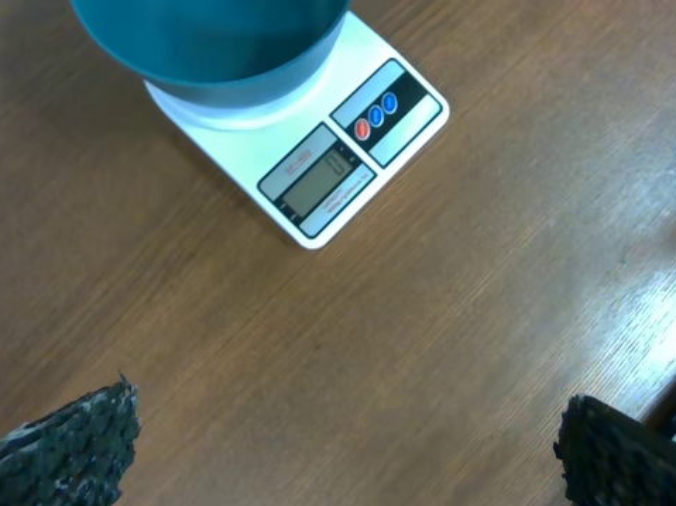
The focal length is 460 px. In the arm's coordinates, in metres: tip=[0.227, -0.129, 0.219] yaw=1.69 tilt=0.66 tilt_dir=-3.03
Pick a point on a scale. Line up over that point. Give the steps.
Scale: pixel (314, 148)
Going straight down, the gripper lands at: (352, 368)
Error right in the image ≈ -0.029 m
Error up in the image ≈ 0.154 m
Image right, in the arm's axes = (cos(yaw), sin(yaw)) = (cos(1.69), sin(1.69)) = (-0.119, 0.993)
Image up, in the arm's axes = (-sin(yaw), cos(yaw)) = (-0.993, -0.119)
Move = error right × image right + error up × image up = -0.029 × (-0.119, 0.993) + 0.154 × (-0.993, -0.119) = (-0.149, -0.047) m
Goal = tip + move = (0.227, -0.129) + (-0.149, -0.047) = (0.078, -0.176) m
Length of the move = √((-0.149)² + (-0.047)²) = 0.156 m
Lined up already (within 0.02 m)? 0.156 ≥ 0.02, so no
